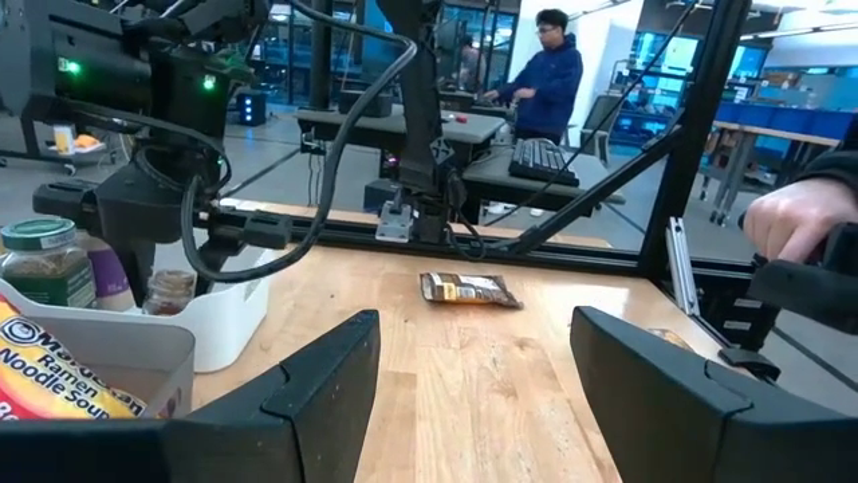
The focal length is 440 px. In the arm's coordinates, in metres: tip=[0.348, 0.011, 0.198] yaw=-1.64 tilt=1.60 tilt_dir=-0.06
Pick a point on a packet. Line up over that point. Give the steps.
Packet: at (448, 287)
Going straight down, the gripper lands: below the image
Gap right in the image ≈ 0.022 m
Gap up in the image ≈ 0.387 m
Image right, in the arm's axes = (cos(yaw), sin(yaw)) = (cos(-1.64), sin(-1.64)) = (-0.069, -0.998)
Image up, in the arm's axes = (-sin(yaw), cos(yaw)) = (0.998, -0.069)
Move = gap right × image right + gap up × image up = 0.022 × (-0.069, -0.998) + 0.387 × (0.998, -0.069) = (0.385, -0.049) m
New position = tip + move = (0.348, 0.011) + (0.385, -0.049) = (0.733, -0.038) m
Length of the move = √(0.385² + (-0.049)²) = 0.388 m
Lined up to begin with (within 0.02 m)? 0.388 ≥ 0.02, so no
